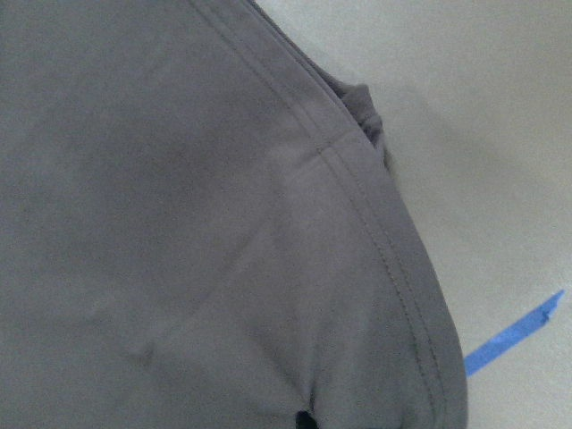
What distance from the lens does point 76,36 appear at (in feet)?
0.81

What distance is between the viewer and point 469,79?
0.22 meters

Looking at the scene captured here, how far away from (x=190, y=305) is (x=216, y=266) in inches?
1.05

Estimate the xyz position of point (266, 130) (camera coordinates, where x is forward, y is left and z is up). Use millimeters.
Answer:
(227, 11, 46)

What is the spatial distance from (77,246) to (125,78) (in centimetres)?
10.5

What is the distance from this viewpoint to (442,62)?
0.22 metres

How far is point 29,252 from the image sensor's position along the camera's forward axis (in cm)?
25.3

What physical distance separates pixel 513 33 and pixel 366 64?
0.246 feet

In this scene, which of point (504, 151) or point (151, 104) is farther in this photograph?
point (151, 104)

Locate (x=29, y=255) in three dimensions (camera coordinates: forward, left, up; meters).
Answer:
(0.253, 0.158, -0.026)

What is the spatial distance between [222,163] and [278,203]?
4.0 centimetres

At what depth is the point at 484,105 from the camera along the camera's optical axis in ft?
0.71

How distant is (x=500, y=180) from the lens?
0.711ft

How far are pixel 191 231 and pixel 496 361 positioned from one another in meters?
0.18

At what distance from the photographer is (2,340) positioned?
249mm

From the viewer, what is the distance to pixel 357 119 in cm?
22.4

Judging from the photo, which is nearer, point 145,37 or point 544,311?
point 544,311

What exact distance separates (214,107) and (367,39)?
0.301ft

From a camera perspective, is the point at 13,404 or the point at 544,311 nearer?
the point at 544,311

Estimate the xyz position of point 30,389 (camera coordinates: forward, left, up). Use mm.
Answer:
(246, 153, -105)

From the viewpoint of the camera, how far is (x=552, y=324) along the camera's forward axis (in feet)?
0.71
